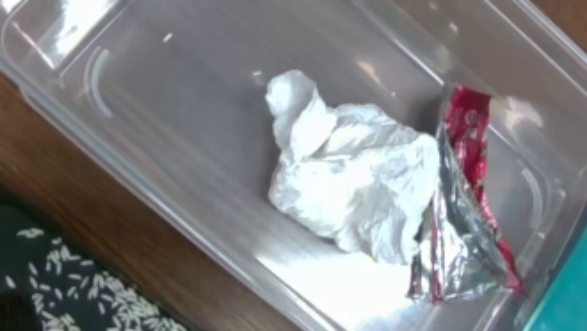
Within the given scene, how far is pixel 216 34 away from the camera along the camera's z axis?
0.345 metres

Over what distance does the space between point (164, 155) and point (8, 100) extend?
0.294 ft

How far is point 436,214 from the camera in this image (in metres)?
0.331

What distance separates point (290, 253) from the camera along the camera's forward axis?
0.343 meters

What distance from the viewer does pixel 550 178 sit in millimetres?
378

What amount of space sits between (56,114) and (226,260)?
129 millimetres

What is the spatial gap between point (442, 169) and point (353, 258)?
0.247 ft

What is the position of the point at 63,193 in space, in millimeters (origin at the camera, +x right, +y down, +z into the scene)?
(-126, 15, 323)

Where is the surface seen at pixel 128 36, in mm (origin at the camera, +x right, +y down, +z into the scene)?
(-95, -74, 332)

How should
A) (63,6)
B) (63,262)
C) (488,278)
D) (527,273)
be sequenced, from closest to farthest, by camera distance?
(63,6) → (63,262) → (488,278) → (527,273)

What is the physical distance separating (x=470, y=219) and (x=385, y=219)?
0.053 meters

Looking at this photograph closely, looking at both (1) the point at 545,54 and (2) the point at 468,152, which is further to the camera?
(2) the point at 468,152

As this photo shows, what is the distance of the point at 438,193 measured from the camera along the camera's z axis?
1.074 ft

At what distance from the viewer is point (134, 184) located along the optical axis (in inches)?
11.93

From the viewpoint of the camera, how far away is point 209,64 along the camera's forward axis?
0.342m

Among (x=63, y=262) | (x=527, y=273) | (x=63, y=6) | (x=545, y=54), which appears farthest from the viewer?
(x=527, y=273)

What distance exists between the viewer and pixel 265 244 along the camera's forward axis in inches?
13.42

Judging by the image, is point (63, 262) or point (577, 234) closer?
point (63, 262)

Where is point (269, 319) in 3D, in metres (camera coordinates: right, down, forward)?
(-0.013, 0.087, 0.339)

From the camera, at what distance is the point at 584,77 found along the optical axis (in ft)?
0.935

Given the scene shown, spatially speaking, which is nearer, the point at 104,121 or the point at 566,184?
the point at 104,121

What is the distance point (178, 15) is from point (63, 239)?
0.464ft

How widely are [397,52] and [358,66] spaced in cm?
2.9
